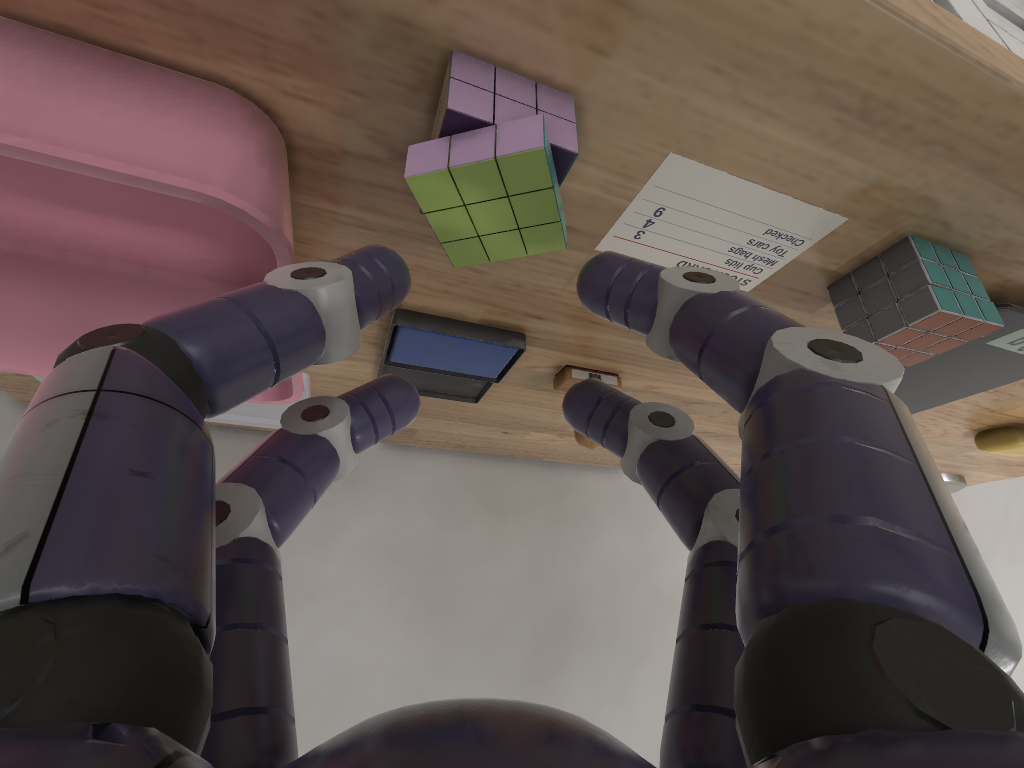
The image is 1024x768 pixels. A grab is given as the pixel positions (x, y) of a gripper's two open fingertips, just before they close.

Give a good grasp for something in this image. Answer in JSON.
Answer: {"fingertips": [[390, 151], [593, 158]]}

